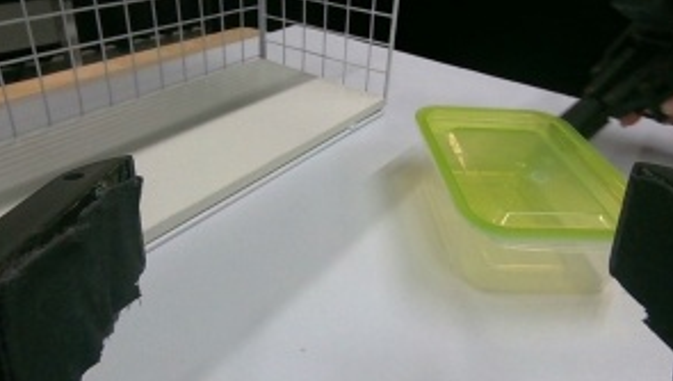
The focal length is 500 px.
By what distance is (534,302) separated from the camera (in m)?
0.272

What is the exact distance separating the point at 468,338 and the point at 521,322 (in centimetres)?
3.2

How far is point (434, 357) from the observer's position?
0.777ft

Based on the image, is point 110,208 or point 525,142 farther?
point 525,142

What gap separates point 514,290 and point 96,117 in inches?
12.96

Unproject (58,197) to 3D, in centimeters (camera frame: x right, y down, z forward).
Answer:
(-4.3, 0.1, 7.6)

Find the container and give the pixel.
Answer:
(519, 188)

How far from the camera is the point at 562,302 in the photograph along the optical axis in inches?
10.77

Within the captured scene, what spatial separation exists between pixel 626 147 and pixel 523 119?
153 millimetres

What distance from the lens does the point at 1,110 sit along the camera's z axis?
1.276 ft

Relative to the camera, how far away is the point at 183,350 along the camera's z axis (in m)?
0.230

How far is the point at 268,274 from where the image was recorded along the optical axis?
0.275 m

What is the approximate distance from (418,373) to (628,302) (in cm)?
13.4

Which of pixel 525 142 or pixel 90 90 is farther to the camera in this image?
pixel 90 90

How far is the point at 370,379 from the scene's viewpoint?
0.224 metres

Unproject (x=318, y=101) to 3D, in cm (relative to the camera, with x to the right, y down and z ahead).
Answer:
(-1.7, -8.1, 44.4)

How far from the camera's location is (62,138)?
0.356m

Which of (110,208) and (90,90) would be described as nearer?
(110,208)
